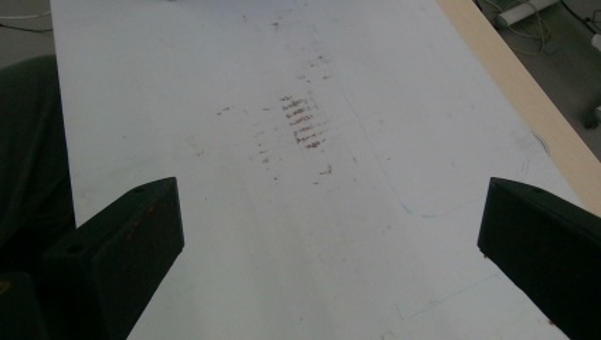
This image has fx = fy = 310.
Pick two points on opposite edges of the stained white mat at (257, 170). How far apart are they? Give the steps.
True span ≈ 53.2 cm
Edges: (71, 170), (557, 170)
Apparent span = 557 - 71 = 486 px
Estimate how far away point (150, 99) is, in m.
0.339
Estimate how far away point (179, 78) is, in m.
0.353
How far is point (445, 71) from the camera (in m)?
0.402
